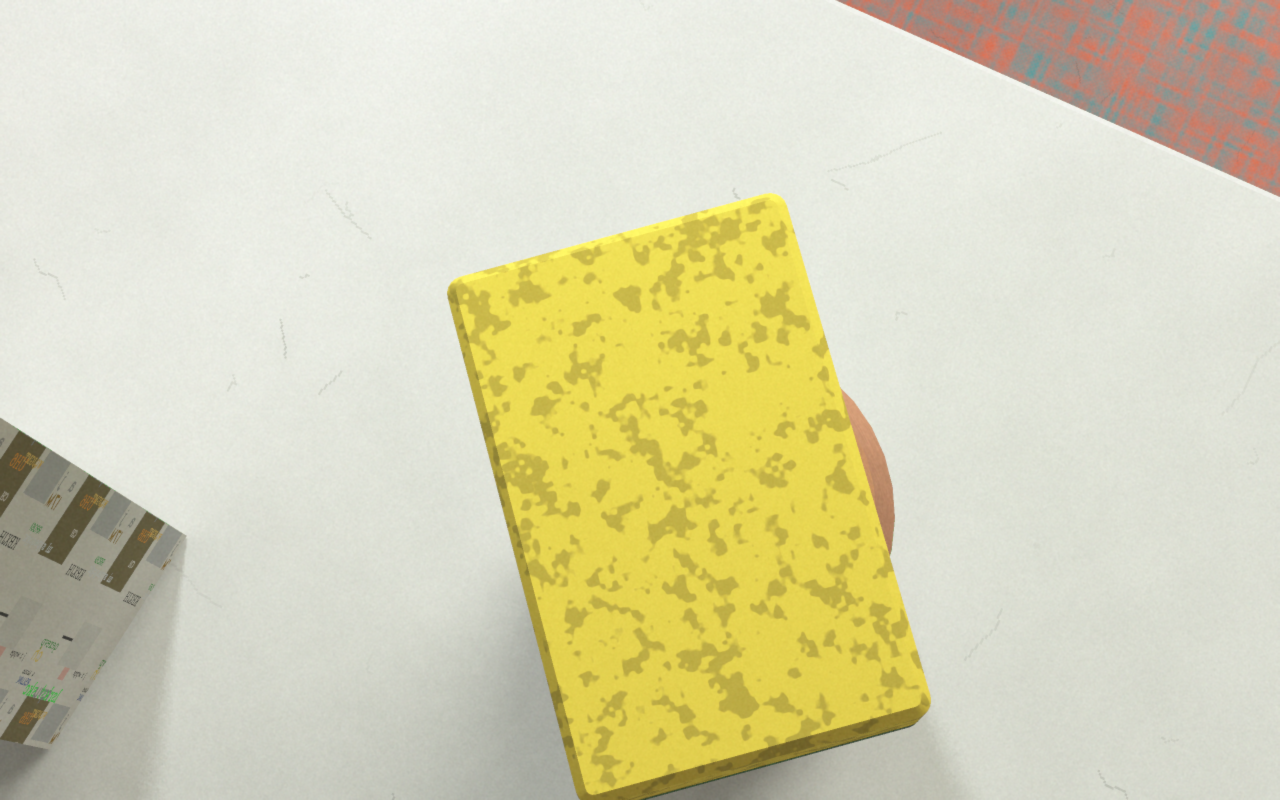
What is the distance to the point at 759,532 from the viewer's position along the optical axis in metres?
0.45

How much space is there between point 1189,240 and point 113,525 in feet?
0.94

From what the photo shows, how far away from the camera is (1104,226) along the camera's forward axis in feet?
2.11

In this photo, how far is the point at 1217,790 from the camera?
61.2cm

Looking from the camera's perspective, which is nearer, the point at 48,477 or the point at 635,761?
the point at 635,761

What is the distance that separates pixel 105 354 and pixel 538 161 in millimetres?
127

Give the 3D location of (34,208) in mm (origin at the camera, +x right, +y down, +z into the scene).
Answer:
(-165, -52, 657)

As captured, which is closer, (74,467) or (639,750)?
(639,750)

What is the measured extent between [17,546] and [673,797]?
0.18 metres

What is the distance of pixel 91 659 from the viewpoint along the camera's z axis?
61.8cm

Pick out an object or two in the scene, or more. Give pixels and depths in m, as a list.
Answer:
- sponge [686, 502]: 0.456 m

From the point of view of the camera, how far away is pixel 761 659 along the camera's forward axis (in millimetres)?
449

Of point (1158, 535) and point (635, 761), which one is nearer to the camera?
point (635, 761)

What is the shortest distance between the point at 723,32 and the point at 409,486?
0.493 feet

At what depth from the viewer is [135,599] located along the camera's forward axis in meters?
0.62

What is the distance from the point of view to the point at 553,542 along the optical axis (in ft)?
1.49

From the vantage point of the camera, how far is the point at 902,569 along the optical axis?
0.63 m

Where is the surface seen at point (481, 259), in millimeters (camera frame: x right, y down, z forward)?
(-43, -38, 648)
